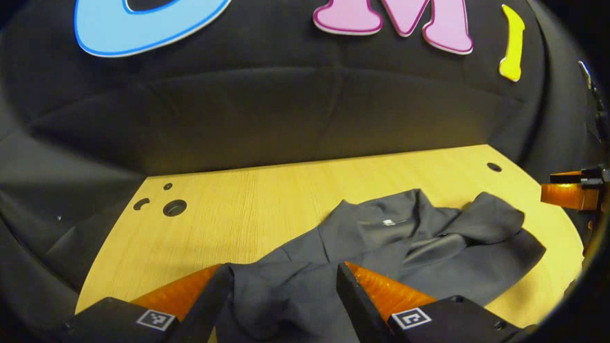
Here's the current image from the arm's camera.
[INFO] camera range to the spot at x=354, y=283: 11.4 centimeters.
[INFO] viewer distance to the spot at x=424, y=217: 30.7 centimeters.
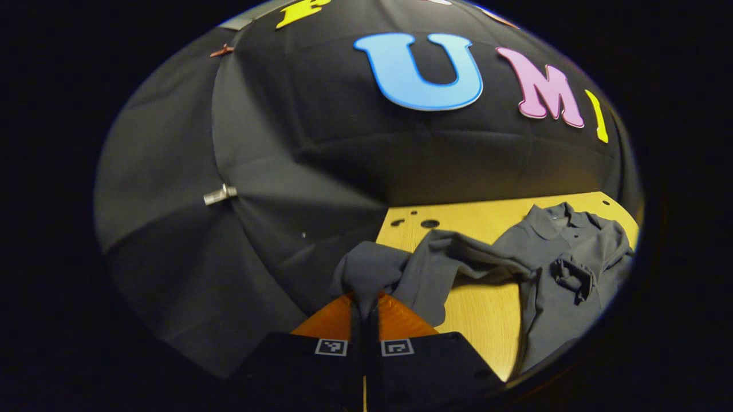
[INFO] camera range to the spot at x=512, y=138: 35.6 centimeters.
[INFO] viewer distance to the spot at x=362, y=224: 59.6 centimeters.
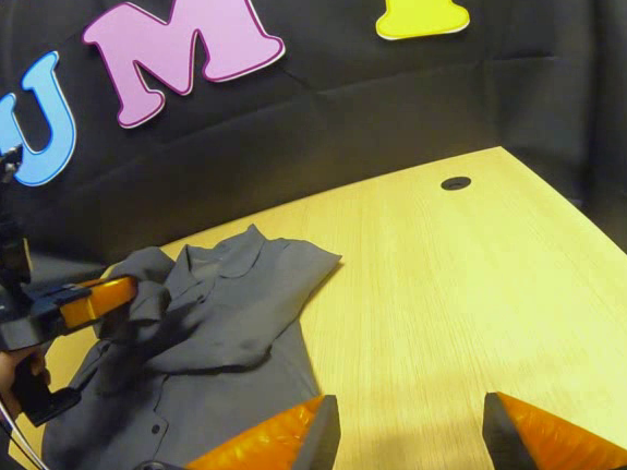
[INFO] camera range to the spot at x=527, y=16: 41.8 centimeters.
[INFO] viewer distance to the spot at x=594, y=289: 24.6 centimeters.
